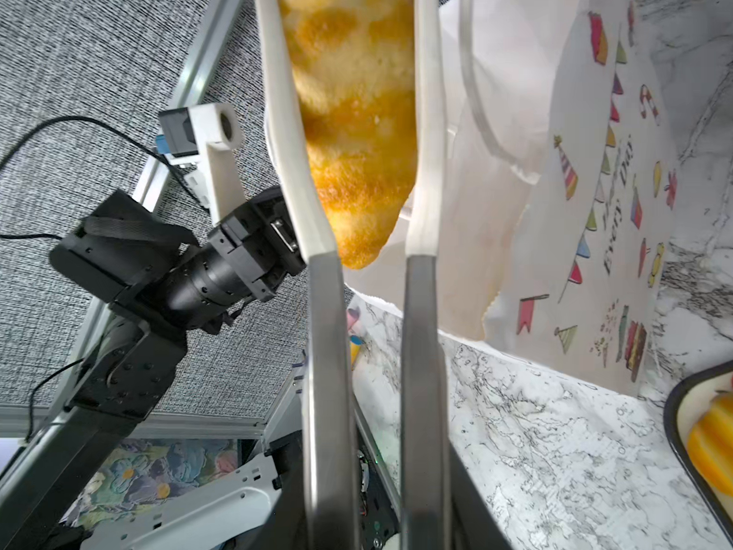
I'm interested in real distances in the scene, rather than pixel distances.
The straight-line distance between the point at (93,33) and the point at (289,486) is 22.4 inches.
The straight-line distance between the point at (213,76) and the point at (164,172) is 5.9 inches.
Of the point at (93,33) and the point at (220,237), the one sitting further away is the point at (93,33).
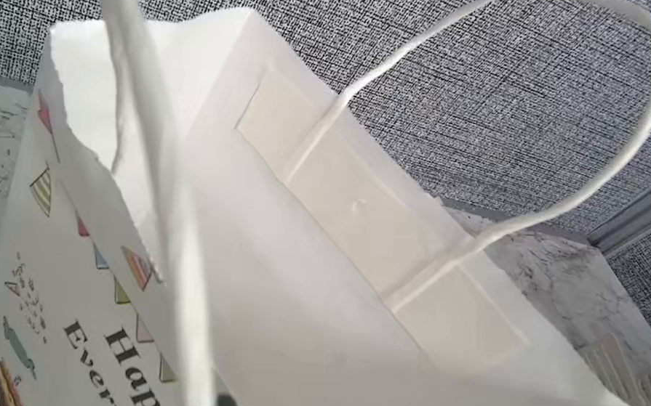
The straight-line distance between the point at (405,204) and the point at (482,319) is 2.1 inches.
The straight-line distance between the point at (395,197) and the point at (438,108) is 17.8 inches.
